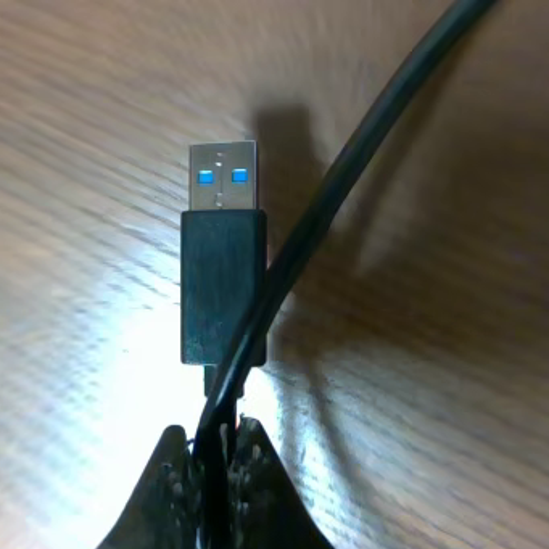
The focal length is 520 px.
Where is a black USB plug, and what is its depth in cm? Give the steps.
Position in the image: (222, 219)
Edges: (222, 144), (222, 354)
Size in pixels = 354 - 144 = 210 px
Actual size ≈ 3.6 cm
Distance from the camera = focal length · actual size / size in pixels = 520 · 3.6 / 210 = 8.9 cm
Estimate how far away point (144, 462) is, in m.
0.135
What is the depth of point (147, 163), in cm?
11.6
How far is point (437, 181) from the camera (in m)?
0.098
